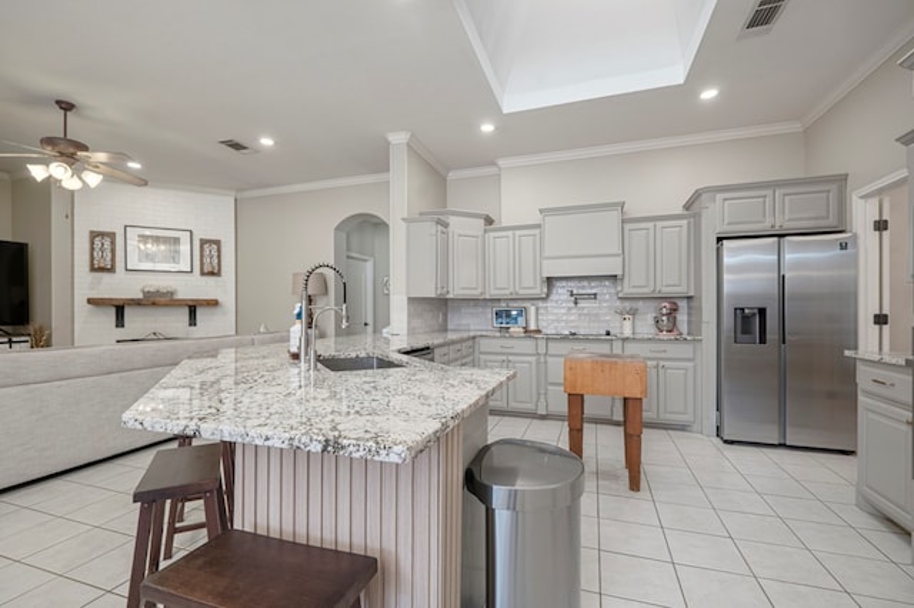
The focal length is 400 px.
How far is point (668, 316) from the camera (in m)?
4.30
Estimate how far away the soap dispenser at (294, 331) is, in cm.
221.3
